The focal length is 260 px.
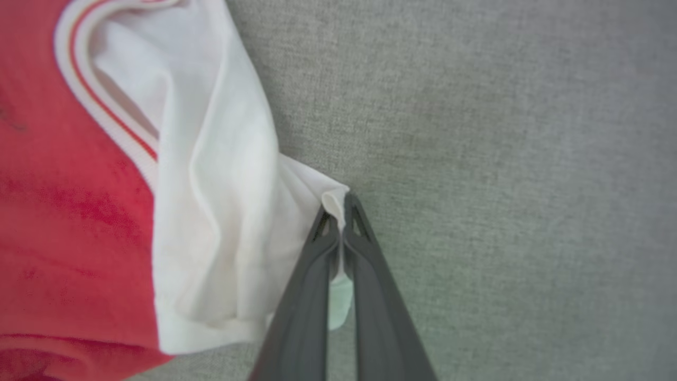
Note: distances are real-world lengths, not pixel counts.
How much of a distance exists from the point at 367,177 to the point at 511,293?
0.257 ft

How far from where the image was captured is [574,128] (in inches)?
4.14

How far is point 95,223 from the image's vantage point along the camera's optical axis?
0.299ft

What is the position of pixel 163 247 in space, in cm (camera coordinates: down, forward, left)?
(1.9, 7.8, 5.4)

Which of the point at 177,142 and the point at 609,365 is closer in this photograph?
the point at 177,142

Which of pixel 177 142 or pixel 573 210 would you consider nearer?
pixel 177 142

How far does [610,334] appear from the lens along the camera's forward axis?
10.4 centimetres

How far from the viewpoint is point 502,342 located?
10.6 cm

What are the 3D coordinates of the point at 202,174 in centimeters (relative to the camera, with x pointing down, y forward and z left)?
(-0.4, 8.0, 4.2)

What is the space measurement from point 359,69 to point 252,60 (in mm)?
42

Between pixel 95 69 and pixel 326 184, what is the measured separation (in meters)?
0.092

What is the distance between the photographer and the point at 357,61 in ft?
0.333

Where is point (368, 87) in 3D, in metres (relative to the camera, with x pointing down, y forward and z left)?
(-0.040, 0.102, -0.012)

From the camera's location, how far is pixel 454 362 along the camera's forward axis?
106 mm

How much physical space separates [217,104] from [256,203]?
0.035 meters

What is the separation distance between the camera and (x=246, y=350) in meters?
0.107

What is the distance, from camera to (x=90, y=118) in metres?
0.090

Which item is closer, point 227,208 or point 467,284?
point 227,208

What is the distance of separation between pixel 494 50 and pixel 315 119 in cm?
7.9

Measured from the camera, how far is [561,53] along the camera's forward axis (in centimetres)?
10.5

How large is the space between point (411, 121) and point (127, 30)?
10.9cm
